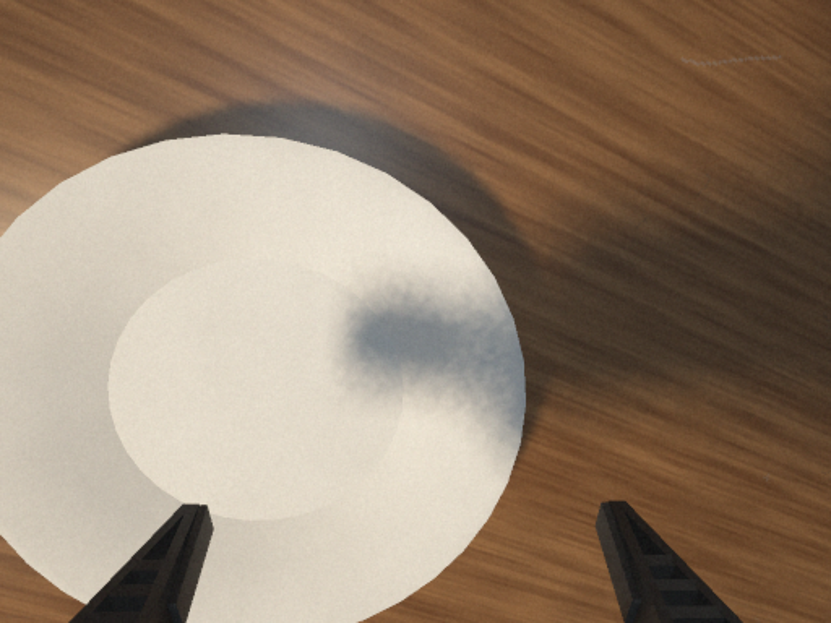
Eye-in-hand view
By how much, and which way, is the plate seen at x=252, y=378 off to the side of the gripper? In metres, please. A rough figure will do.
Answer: left: 0.04m
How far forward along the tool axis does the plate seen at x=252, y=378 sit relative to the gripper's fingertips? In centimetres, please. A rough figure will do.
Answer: 5cm
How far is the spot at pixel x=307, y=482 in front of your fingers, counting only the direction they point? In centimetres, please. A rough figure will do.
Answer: 5cm
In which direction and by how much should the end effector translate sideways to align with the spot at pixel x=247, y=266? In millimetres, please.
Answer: left: 41mm
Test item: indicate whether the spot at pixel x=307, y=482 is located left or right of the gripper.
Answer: left
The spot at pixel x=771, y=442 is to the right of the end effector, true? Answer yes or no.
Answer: yes
